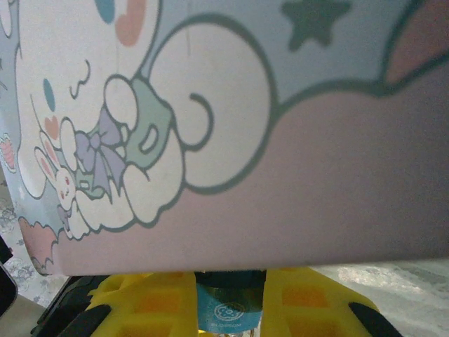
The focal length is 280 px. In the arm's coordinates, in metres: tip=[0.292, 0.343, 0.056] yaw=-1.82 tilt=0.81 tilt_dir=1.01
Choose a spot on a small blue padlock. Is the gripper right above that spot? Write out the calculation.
Small blue padlock: pixel (229, 309)
Where the gripper would land: (228, 272)
Error right in the picture ≈ 0.007 m
Error up in the picture ≈ -0.006 m
Picture right, in the arm's axes = (cos(yaw), sin(yaw)) = (cos(-1.82), sin(-1.82)) = (-0.247, -0.969)
Picture up, in the arm's axes = (-sin(yaw), cos(yaw)) = (0.969, -0.247)
Move = error right × picture right + error up × picture up = 0.007 × (-0.247, -0.969) + (-0.006) × (0.969, -0.247) = (-0.008, -0.005) m
Target = tip + move = (0.292, 0.343) + (-0.008, -0.005) = (0.284, 0.338) m
Distance to move = √((-0.008)² + (-0.005)²) = 0.009 m
Lined up (within 0.02 m)? 0.009 < 0.02, so yes
